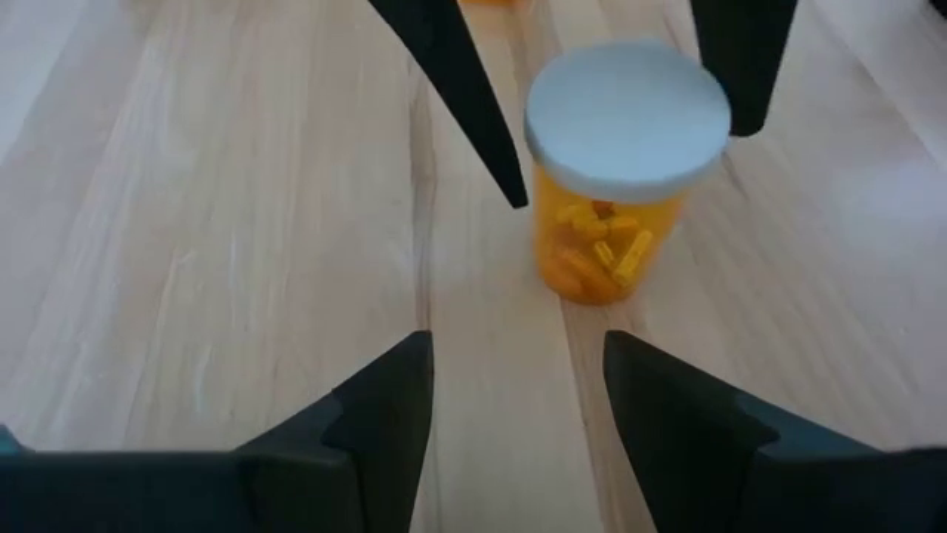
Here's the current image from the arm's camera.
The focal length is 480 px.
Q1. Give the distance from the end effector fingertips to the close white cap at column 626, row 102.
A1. 6.1 cm

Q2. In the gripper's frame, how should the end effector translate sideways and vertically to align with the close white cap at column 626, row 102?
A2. right by 2.3 cm; up by 5.4 cm

